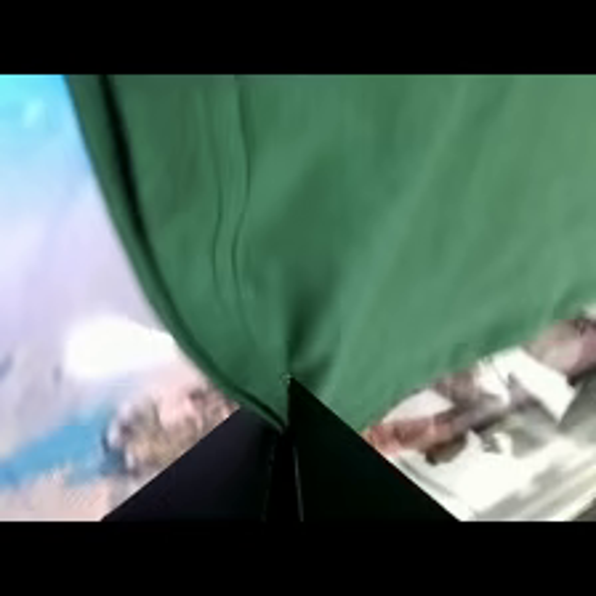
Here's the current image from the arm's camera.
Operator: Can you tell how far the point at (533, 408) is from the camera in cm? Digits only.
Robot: 36.5
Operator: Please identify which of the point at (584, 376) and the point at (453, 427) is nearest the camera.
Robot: point at (453, 427)
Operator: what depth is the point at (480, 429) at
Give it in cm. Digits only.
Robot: 34.3
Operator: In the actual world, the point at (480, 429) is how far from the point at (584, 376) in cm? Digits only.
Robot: 8.4
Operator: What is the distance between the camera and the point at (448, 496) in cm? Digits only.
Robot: 36.0
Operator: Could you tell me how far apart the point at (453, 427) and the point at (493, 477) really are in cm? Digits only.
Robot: 7.8
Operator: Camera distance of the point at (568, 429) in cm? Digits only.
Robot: 40.8
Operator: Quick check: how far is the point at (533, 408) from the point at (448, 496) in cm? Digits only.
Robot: 7.0
